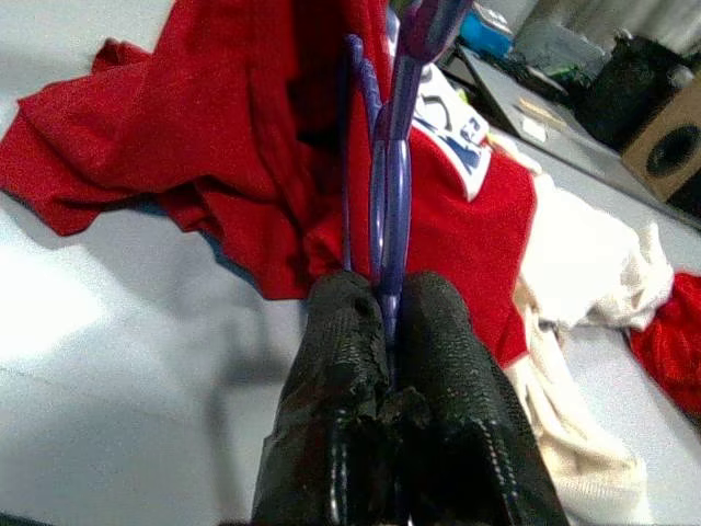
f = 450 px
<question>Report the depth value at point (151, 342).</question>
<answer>Roughly 181 millimetres</answer>
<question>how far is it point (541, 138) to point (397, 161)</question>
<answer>Roughly 797 millimetres</answer>
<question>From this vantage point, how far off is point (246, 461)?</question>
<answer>Roughly 163 millimetres</answer>
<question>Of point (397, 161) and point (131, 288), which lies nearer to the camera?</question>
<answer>Point (397, 161)</answer>
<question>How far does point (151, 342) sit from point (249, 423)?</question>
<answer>Roughly 52 millimetres</answer>
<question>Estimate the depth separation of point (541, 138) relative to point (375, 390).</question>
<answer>Roughly 720 millimetres</answer>
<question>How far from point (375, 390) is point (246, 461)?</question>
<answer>Roughly 121 millimetres</answer>
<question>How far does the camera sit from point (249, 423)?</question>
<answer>Roughly 174 millimetres</answer>
